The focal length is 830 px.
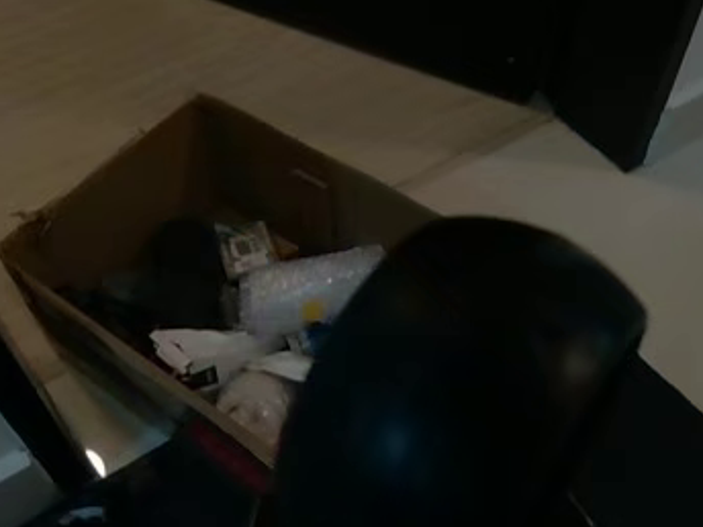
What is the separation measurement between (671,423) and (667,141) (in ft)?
1.33

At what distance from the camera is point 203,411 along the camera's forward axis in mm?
668

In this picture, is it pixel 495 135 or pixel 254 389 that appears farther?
pixel 495 135

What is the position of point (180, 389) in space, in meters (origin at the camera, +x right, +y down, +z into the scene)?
(-0.144, 0.106, 0.683)

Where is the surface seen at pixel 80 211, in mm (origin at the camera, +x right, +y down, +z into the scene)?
(-277, -51, 843)

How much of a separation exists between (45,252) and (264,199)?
254 mm

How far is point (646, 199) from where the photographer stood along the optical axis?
40.97 inches

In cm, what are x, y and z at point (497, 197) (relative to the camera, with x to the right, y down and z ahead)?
(18.0, -8.0, 105.0)

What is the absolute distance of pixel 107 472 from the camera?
2.677 feet

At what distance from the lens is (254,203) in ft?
3.19

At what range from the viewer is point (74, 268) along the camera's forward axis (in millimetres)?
866

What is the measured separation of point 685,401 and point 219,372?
47.8 cm

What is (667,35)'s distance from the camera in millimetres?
951

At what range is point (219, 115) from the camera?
914 millimetres

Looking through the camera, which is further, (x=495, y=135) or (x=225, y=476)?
(x=495, y=135)

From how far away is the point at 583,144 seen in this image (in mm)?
1112

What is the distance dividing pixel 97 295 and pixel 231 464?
0.26 m

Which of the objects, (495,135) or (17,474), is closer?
(17,474)

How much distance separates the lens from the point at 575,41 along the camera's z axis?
1.06 meters

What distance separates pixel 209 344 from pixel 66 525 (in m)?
0.22

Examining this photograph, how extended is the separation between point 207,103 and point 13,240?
0.26m
